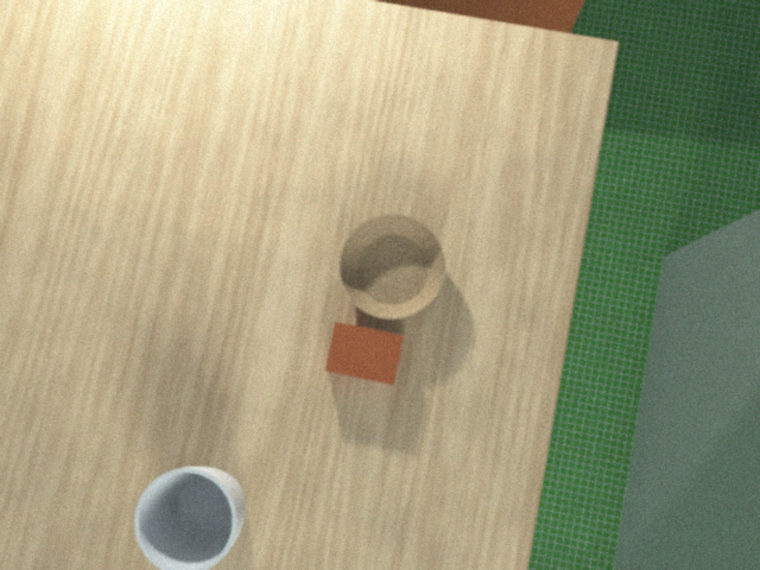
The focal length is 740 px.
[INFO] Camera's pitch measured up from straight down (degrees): 8
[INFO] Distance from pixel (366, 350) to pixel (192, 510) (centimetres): 21.1
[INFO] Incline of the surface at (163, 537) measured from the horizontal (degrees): 83
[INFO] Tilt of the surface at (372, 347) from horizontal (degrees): 0
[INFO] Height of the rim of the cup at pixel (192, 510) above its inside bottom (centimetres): 7.0
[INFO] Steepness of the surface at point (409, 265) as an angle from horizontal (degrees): 0
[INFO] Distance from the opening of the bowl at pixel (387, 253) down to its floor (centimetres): 2.2
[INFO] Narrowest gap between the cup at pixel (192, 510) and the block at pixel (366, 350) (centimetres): 12.1
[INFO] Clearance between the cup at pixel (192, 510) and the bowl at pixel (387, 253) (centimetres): 18.3
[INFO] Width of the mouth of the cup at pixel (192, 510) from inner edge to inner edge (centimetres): 7.6
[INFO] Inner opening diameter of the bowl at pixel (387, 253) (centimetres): 9.3
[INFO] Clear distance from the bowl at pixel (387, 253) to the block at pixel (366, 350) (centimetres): 1.1
